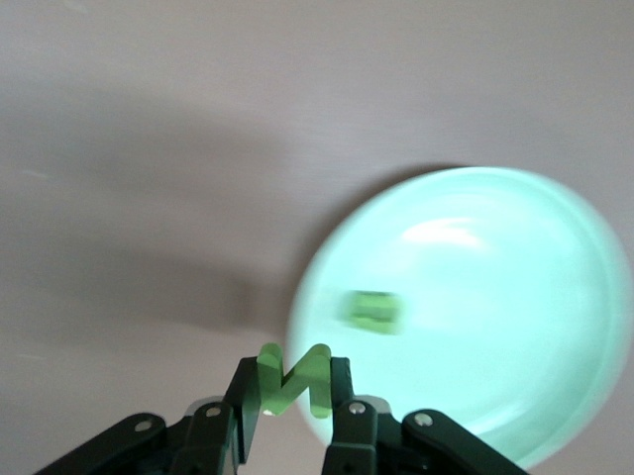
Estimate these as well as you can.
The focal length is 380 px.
Query: Does the camera see the point at (x=256, y=320) from a shorter distance than the green letter at (x=294, y=378)? Reply YES or NO.
Result: NO
